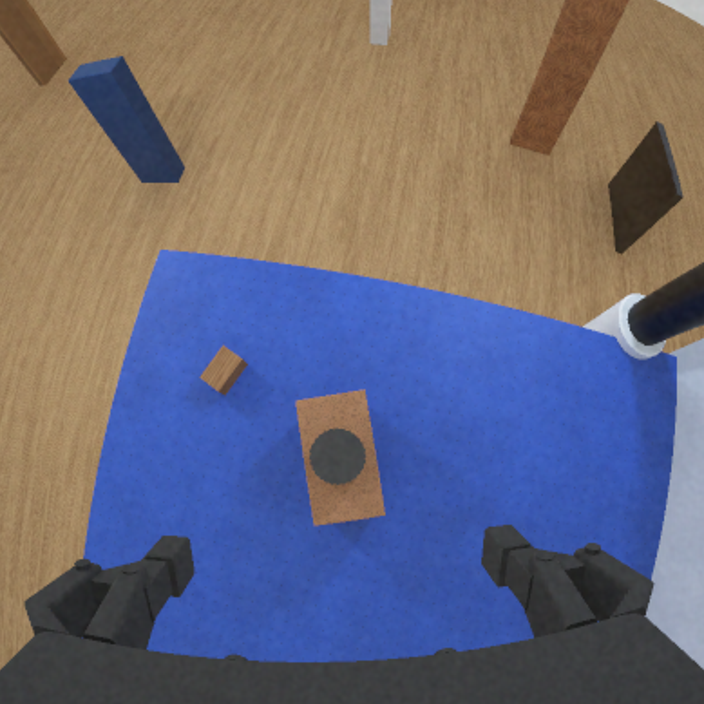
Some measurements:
Input: How far must I push the gripper forward so the fingertips line up with the block seen at (223, 370)? (in inches)
Output: 14.3
Input: Please check if the fingers are aligned to the cap seen at (337, 456) within 1.7 in.
Output: yes
Input: How far off is the spot at pixel (453, 618) from the fingertips in each gripper direction? (in inches) Positive means right and up and forward.
Output: 5.6, -9.7, 11.7
